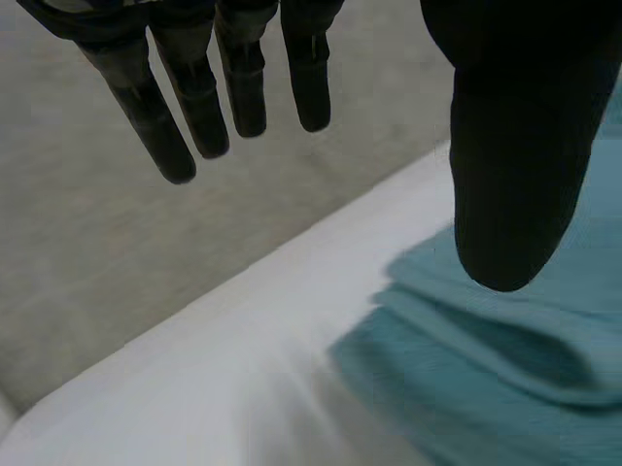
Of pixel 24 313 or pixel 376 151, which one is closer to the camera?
pixel 24 313

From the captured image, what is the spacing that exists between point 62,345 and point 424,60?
803 millimetres

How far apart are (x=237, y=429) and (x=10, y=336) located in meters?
0.440

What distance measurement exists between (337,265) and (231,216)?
0.728 feet

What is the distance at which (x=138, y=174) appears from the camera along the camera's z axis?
0.591 meters

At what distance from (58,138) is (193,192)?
0.666 ft

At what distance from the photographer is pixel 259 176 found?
65.4 cm

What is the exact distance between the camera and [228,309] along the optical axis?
54.5 cm

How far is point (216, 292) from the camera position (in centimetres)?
62.3

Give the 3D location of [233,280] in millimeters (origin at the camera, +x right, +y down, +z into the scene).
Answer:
(-130, 73, 635)

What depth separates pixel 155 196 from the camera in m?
0.602

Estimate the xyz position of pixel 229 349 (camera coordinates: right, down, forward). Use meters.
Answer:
(-0.097, 0.134, 0.448)

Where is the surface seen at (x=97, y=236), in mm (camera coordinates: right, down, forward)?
(-328, 0, 581)

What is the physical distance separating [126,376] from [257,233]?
0.955 ft

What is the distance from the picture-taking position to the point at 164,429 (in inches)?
14.37

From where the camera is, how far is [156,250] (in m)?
0.611

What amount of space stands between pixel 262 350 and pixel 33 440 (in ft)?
0.993

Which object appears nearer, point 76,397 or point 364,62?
point 76,397

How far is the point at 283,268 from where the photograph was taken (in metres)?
0.590

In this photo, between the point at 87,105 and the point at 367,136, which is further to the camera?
the point at 367,136

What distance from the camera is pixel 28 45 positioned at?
52.7 cm
